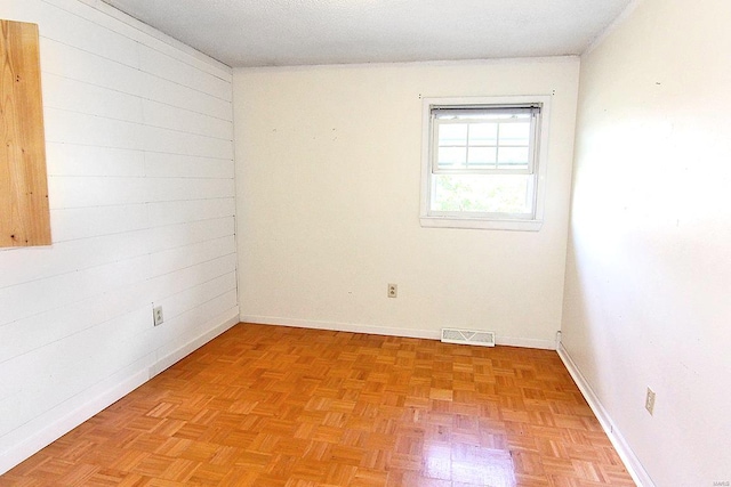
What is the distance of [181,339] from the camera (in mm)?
3115

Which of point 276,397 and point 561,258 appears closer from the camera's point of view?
point 276,397

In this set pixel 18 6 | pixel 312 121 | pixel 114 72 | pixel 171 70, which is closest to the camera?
pixel 18 6

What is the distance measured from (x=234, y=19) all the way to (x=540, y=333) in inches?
124

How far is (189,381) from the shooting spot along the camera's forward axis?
9.10ft

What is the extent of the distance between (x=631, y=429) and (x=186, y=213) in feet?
9.75

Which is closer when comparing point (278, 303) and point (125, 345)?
point (125, 345)

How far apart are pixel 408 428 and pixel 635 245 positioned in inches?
57.4

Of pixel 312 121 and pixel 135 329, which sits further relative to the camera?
pixel 312 121

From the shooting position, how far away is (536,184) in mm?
3316

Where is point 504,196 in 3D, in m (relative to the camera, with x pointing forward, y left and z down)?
(3.44, -1.12, -0.38)

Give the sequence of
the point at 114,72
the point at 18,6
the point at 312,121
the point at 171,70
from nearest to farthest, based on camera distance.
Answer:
the point at 18,6 < the point at 114,72 < the point at 171,70 < the point at 312,121

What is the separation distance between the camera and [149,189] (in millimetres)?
2711

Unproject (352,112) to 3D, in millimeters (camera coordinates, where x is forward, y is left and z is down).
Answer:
(3508, 108, -1082)

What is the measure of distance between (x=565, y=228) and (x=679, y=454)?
1.97m

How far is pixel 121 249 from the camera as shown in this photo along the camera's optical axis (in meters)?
2.51

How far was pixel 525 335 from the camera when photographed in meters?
3.46

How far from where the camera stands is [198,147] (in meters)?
3.21

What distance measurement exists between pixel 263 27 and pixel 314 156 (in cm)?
114

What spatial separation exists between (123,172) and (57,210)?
1.60 feet

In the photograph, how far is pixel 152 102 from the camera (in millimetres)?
2721

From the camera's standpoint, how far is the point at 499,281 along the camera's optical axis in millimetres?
3447

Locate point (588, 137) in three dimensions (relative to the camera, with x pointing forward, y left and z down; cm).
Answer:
(283, -148, -71)
